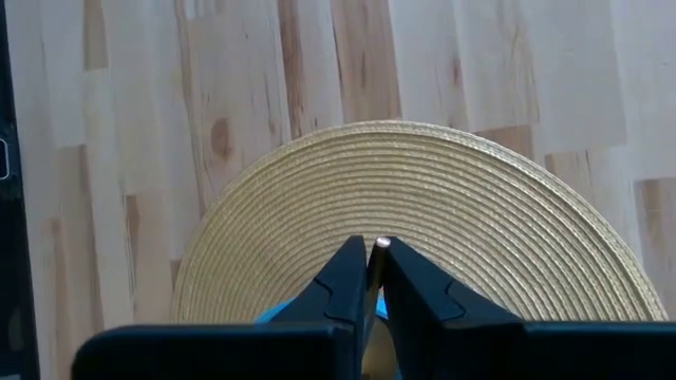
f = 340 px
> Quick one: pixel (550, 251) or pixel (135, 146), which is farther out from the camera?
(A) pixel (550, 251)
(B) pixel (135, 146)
(B) pixel (135, 146)
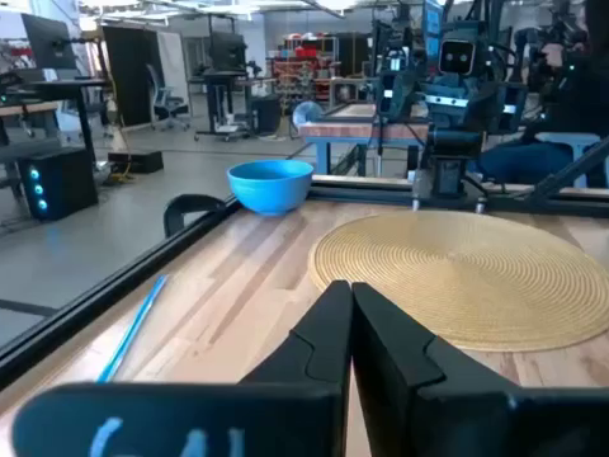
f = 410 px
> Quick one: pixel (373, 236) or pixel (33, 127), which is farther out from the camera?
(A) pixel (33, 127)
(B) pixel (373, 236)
(A) pixel (33, 127)
